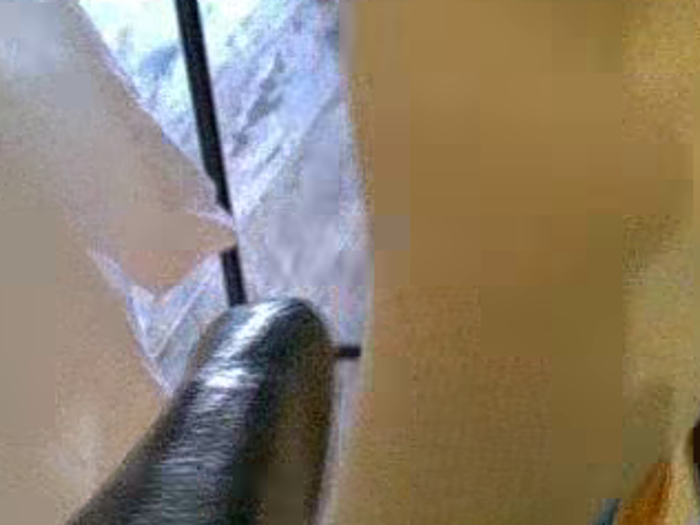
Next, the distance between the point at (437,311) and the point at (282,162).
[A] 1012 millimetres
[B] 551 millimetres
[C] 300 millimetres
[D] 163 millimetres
A
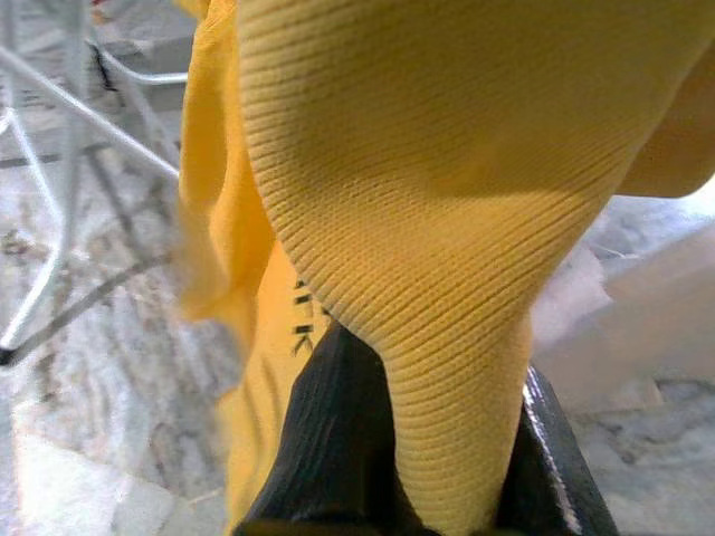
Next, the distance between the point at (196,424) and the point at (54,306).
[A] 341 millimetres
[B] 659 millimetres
A
